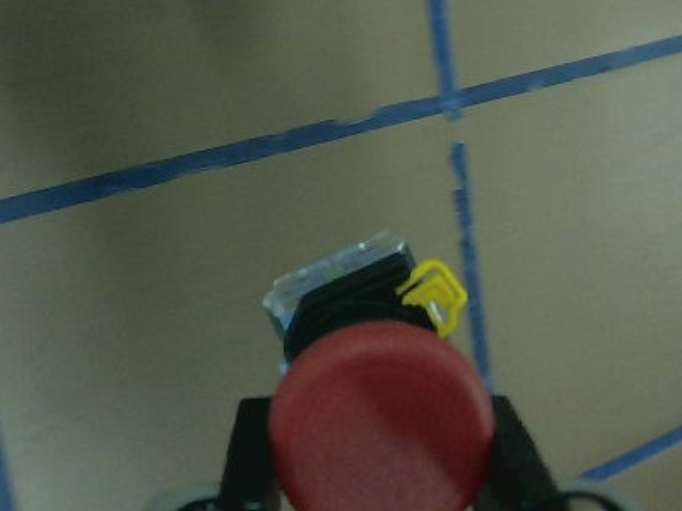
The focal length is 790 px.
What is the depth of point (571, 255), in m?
0.44
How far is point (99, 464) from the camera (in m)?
0.35
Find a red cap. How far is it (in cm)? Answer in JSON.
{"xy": [380, 421], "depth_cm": 13.3}
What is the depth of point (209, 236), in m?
0.36
